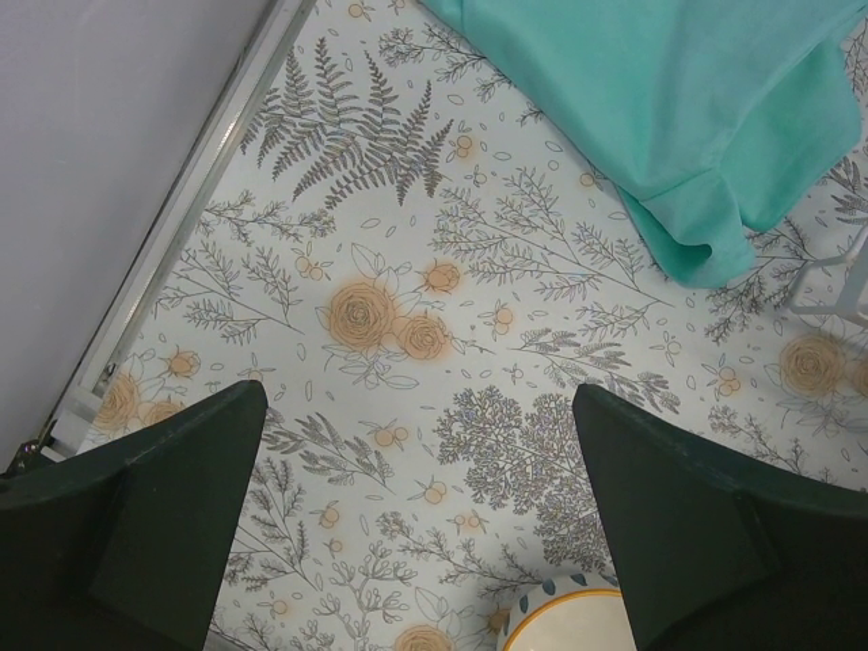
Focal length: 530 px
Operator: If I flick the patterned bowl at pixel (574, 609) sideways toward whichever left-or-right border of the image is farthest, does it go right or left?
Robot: left
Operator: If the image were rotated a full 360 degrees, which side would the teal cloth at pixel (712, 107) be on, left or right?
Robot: right
